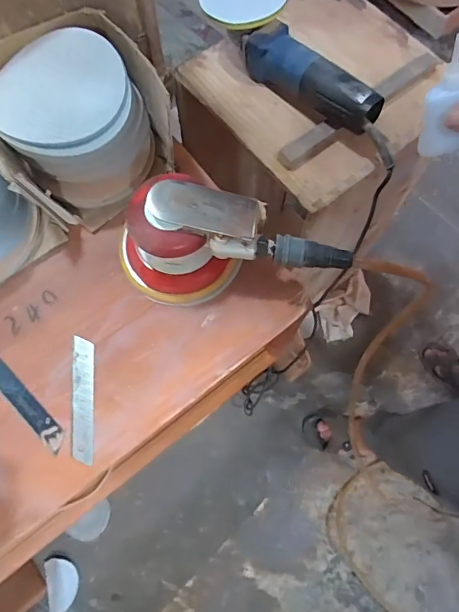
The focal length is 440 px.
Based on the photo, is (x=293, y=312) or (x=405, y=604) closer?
(x=293, y=312)

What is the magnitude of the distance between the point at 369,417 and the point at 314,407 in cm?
15.3

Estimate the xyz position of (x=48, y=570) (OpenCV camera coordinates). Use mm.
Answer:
(-442, 639, 1184)

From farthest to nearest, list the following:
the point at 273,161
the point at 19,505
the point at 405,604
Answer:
the point at 405,604 > the point at 273,161 > the point at 19,505

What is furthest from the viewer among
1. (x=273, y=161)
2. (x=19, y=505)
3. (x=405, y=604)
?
(x=405, y=604)

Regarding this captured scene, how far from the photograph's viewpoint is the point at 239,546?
3.950 ft

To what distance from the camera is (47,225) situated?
413 millimetres

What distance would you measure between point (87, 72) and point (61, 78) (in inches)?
0.88

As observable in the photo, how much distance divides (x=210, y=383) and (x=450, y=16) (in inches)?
74.81

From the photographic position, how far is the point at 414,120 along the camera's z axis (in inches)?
23.67

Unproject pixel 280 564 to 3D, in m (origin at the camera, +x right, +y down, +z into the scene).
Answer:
(0.133, 0.643, 1.191)

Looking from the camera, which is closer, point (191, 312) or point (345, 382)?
point (191, 312)

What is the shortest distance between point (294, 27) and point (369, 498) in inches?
45.25

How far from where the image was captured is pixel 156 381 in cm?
39.4

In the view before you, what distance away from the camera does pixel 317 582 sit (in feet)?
3.886

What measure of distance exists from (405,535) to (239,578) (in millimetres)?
440

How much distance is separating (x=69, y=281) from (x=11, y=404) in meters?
0.113

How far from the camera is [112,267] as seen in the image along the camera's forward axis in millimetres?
415

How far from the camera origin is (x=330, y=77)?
1.754 feet

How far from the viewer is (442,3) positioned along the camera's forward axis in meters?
1.542

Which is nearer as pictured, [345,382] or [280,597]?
[280,597]

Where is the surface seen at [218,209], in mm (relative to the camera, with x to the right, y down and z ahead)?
(-8, -76, 334)

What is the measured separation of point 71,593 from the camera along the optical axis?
3.859ft
